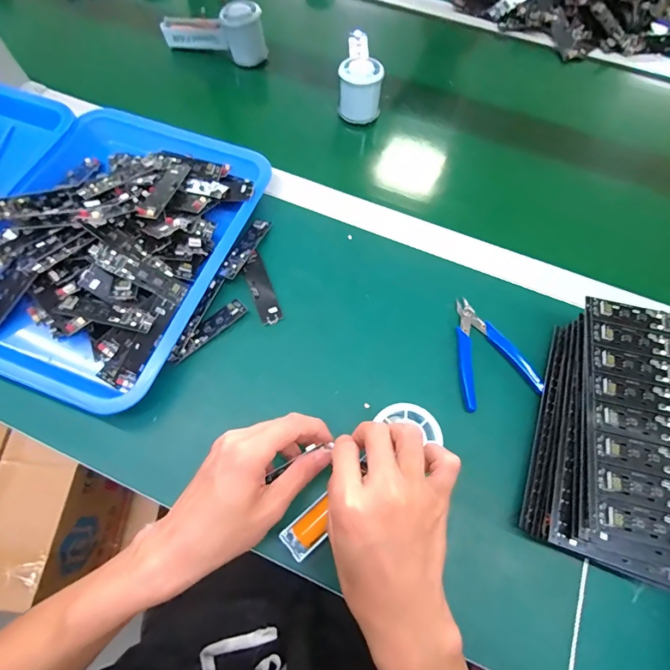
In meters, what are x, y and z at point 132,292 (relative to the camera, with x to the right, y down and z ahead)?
(-0.193, -0.041, 0.370)

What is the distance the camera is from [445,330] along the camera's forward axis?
0.409 meters

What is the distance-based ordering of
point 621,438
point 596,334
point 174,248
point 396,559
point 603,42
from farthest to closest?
point 603,42, point 174,248, point 596,334, point 621,438, point 396,559

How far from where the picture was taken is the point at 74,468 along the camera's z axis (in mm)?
542

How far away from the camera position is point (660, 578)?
0.292 m

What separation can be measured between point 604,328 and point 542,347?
0.063m

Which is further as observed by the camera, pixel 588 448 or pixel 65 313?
pixel 65 313

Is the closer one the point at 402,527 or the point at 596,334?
the point at 402,527

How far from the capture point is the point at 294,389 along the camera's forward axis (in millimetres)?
417

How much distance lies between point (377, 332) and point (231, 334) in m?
0.154

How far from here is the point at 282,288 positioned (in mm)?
419

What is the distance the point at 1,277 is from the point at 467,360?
1.601 feet

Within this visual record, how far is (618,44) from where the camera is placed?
0.600m

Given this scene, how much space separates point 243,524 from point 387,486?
0.099m

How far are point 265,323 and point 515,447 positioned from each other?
27.1 cm

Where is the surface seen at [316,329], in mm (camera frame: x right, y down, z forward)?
(-20, -6, 417)

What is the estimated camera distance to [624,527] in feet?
0.925

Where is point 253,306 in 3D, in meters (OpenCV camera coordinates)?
(-0.086, -0.030, 0.412)

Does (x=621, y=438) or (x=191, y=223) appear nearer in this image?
(x=621, y=438)

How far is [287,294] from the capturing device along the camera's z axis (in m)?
0.417

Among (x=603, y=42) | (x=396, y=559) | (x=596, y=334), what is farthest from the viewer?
(x=603, y=42)

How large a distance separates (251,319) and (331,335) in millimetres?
86

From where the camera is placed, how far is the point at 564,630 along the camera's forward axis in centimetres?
31.0
